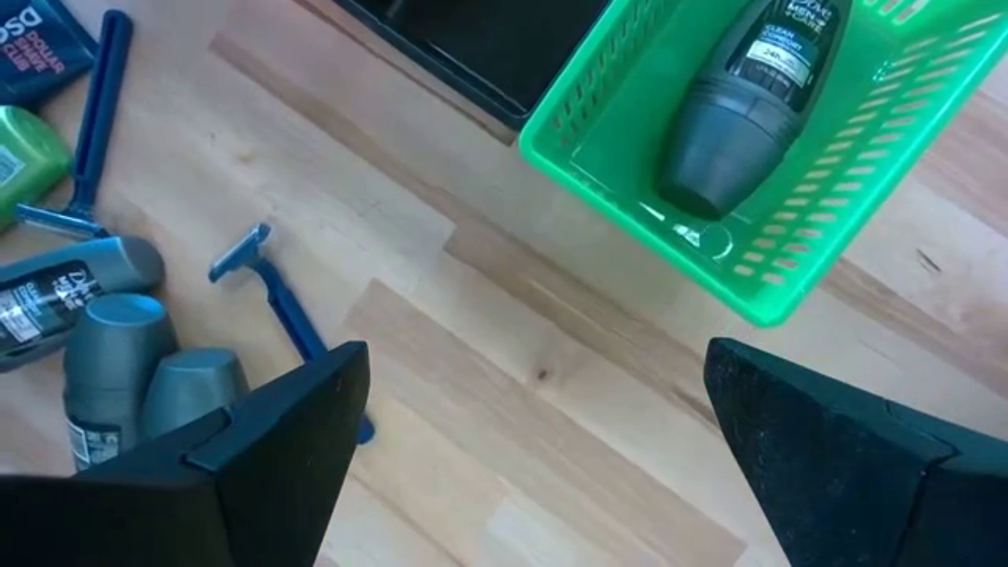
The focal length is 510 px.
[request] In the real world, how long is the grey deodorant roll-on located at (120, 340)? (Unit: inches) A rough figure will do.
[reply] 3 in.
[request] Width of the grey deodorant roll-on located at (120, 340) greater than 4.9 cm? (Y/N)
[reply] N.
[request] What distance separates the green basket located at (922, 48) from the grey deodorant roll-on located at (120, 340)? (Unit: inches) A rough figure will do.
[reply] 14 in.
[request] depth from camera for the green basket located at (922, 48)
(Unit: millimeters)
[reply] 200 mm.
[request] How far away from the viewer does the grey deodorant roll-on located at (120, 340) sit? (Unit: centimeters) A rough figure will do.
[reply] 22 cm.
